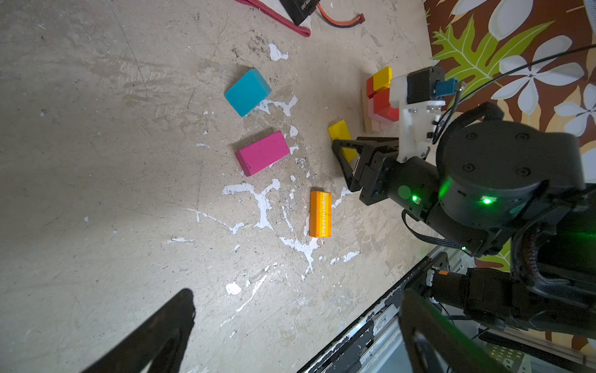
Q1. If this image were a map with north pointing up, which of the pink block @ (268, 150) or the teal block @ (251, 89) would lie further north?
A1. the teal block

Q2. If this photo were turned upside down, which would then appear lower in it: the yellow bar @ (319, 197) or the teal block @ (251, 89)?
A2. the teal block

